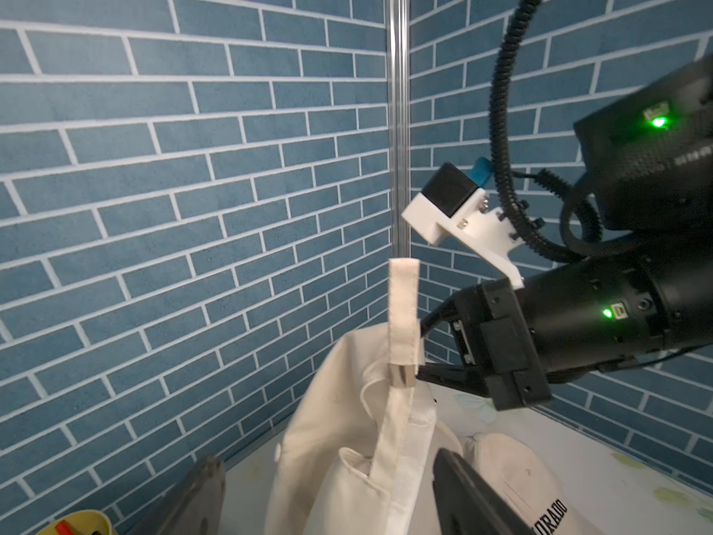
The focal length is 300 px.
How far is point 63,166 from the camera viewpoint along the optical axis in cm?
32.6

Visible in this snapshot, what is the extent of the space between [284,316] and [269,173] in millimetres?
259

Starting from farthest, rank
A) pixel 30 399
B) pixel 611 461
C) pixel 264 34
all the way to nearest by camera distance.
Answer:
pixel 611 461, pixel 264 34, pixel 30 399

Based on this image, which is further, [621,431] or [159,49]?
[621,431]

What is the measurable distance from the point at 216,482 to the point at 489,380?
14.7cm

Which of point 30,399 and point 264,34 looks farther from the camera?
point 264,34

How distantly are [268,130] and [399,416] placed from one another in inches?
18.59

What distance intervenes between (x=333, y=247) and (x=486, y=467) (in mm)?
443

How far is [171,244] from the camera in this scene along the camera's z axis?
16.47 inches

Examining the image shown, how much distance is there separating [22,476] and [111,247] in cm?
30.6

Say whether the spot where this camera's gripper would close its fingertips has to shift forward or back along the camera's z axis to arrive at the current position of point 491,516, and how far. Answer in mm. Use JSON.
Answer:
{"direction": "back", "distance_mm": 25}

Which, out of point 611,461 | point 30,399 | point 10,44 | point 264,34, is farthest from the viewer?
point 611,461

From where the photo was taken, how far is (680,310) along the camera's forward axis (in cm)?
15.3

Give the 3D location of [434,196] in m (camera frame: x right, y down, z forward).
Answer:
(0.053, -0.045, 0.219)

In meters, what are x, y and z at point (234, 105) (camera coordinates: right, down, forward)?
(-0.189, -0.230, 0.455)

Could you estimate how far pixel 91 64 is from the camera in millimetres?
333

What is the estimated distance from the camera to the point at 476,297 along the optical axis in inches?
7.61

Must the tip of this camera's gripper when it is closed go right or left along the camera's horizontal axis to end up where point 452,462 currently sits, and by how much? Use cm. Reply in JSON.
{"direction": "right", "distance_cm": 3.6}

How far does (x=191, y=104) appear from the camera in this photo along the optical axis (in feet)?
1.356

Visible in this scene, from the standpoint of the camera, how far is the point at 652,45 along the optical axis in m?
0.440

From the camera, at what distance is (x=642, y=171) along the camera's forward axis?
0.485ft

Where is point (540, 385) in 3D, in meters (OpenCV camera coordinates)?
(0.093, 0.057, 0.160)

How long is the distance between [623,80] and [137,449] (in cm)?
87.2

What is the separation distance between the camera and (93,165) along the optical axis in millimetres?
345

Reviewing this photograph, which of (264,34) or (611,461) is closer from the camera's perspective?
(264,34)

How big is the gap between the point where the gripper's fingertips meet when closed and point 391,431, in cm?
9.2

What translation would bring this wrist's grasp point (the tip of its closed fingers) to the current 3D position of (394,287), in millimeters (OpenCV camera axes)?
(29, -45, 74)
